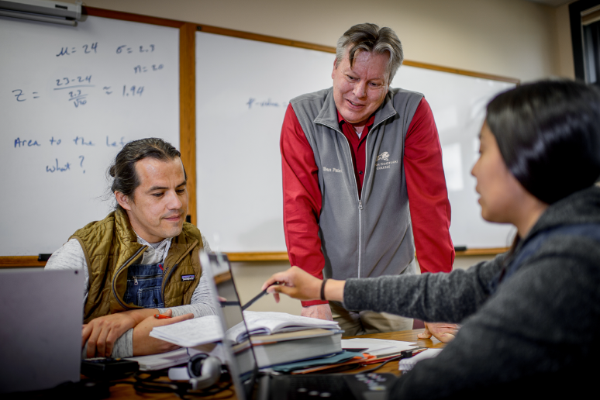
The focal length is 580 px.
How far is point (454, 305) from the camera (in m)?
1.200
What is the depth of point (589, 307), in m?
0.818
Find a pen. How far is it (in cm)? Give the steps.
Pixel: (256, 298)
Opposite edges: (242, 309), (278, 282)
Size in the image = √((278 − 242)² + (309 − 282)²) = 45 px
Physical size ≈ 10.0 cm
Depth = focal length × physical size / size in the image = 580 × 10.0 / 45 = 128.9 cm
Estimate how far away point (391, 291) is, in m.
1.229
